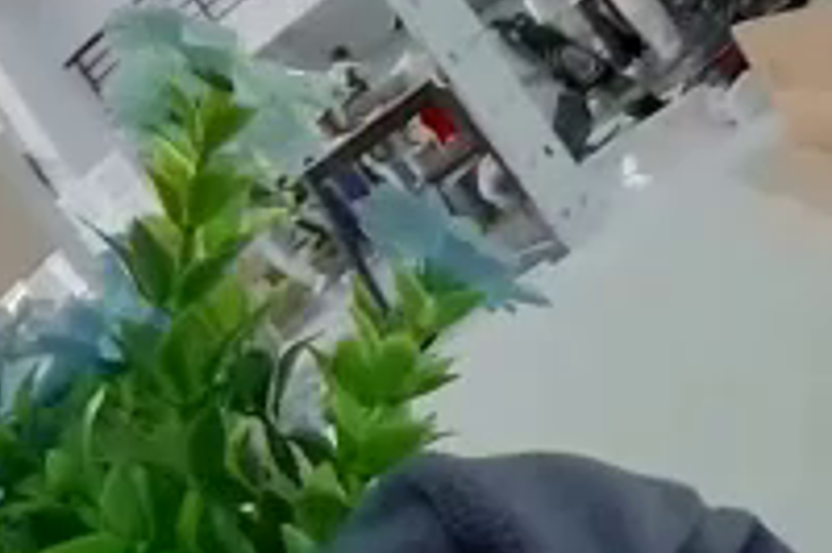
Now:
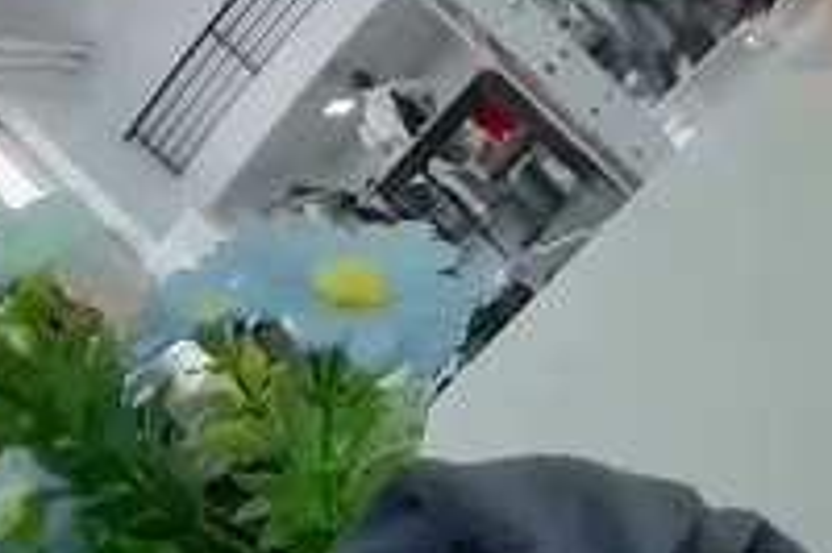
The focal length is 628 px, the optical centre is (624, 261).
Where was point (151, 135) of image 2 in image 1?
[93, 65]
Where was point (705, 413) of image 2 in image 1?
out of view
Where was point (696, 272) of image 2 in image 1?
[590, 389]
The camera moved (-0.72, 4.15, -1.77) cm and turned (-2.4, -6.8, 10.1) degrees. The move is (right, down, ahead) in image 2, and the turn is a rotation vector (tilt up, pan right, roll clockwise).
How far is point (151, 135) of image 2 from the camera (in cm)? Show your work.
In image 1: (93, 65)
Lens distortion: too large to triangulate
Estimated depth ≈ 613.9 cm
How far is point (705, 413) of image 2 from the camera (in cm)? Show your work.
In image 1: out of view, so can't triangulate
Estimated depth ≈ 21.8 cm
